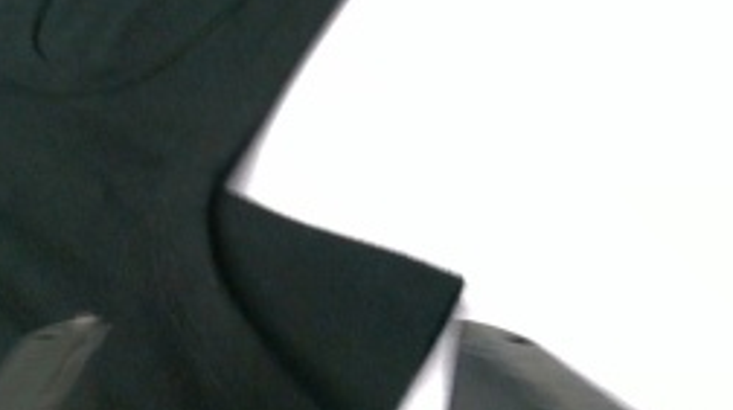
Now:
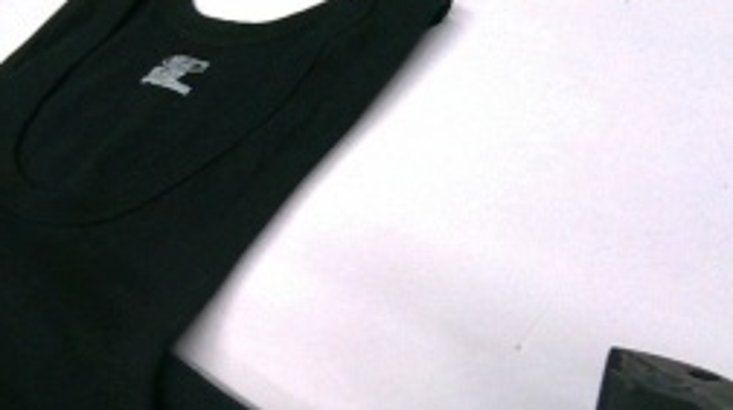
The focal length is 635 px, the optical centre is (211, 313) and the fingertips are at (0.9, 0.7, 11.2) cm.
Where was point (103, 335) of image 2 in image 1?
[146, 179]
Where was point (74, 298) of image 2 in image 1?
[111, 154]
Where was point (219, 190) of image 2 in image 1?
[252, 23]
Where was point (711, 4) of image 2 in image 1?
out of view
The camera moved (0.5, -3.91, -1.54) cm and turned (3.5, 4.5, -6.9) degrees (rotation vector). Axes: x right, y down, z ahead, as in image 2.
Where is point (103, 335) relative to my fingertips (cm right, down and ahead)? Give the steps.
In image 1: (146, 179)
Lens distortion: small
Without the rotation = (146, 179) rotated by (-3.5, -4.5, 6.9) degrees = (111, 208)
Disparity in y = 208 - 335 = -127 px
Pixels from centre = 208 - 313 = -105 px
Depth = (focal length * move down - pixels from centre * move ahead) / disparity = (635 * (-3.91) - (-105) * (-1.54)) / (-127) = (-2482.85 - 161.7) / (-127) = -2644.55 / (-127) = 20.8 cm
Right of the camera = (x - centre x) * depth / focal length = (103 - 211) * 20.8 / 635 = -3.5 cm
Down from the camera = (y - centre y) * depth / focal length = (335 - 313) * 20.8 / 635 = 0.7 cm
From the fingertips = (right, down, depth) - fingertips = (-3.5, 0.7, 20.8) - (0.9, 0.7, 11.2) = (-4.4, 0.0, 9.6) cm
Is that point where the fingertips would close? no
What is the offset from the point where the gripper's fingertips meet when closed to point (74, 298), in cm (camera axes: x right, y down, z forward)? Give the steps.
In image 1: (111, 154)
Lens distortion: small
Without the rotation = (111, 154) rotated by (-3.5, -4.5, 6.9) degrees = (79, 179)
Disparity in y = 179 - 298 = -119 px
Pixels from centre = 179 - 313 = -134 px
Depth = (focal length * move down - pixels from centre * move ahead) / disparity = (635 * (-3.91) - (-134) * (-1.54)) / (-119) = (-2482.85 - 206.36) / (-119) = -2689.21 / (-119) = 22.6 cm
Right of the camera = (x - centre x) * depth / focal length = (74 - 211) * 22.6 / 635 = -4.9 cm
Down from the camera = (y - centre y) * depth / focal length = (298 - 313) * 22.6 / 635 = -0.5 cm
From the fingertips = (right, down, depth) - fingertips = (-4.9, -0.5, 22.6) - (0.9, 0.7, 11.2) = (-5.8, -1.2, 11.4) cm
Is that point where the fingertips would close? no
